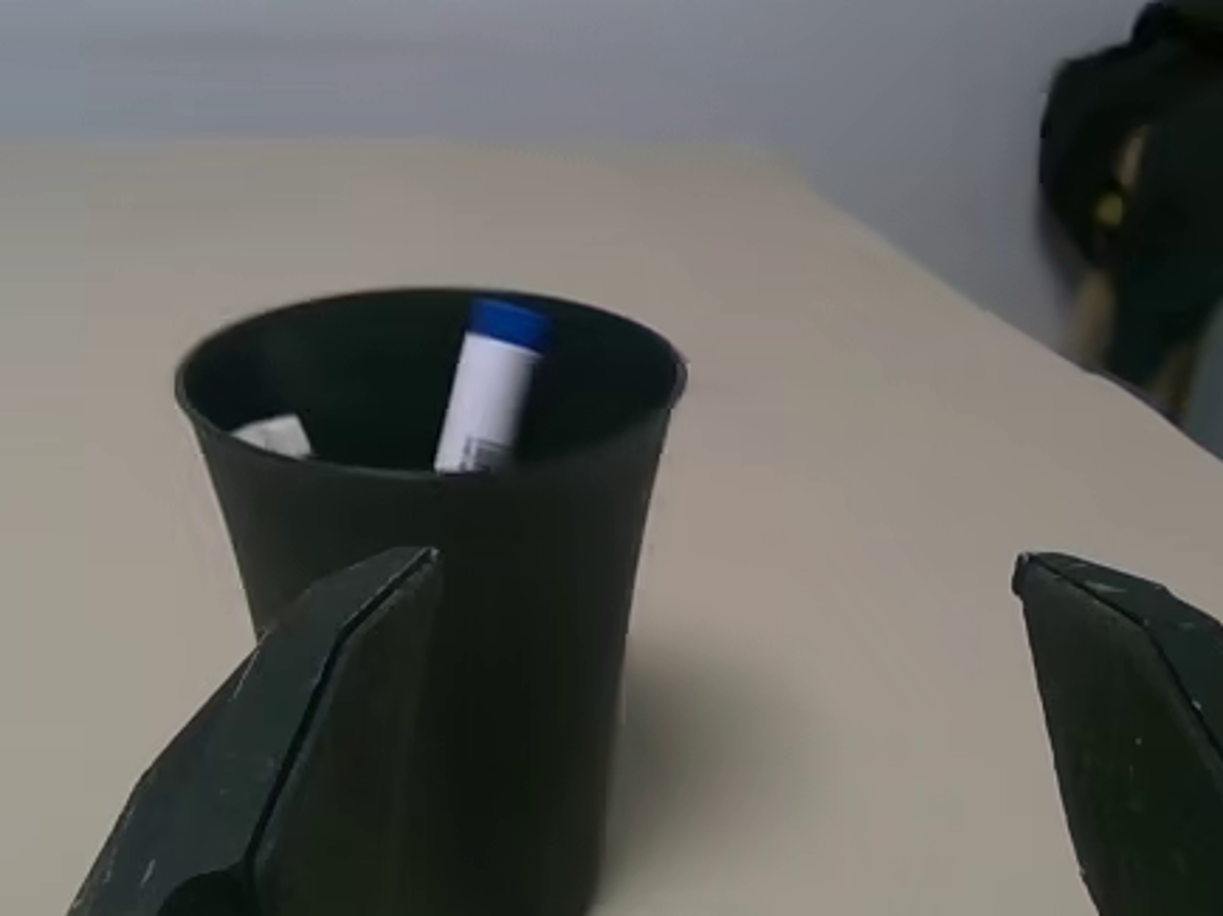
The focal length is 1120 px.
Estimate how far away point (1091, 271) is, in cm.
165.5
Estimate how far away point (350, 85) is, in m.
1.412
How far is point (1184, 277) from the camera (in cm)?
136.6
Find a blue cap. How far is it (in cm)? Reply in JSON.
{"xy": [508, 325], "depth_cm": 22.6}
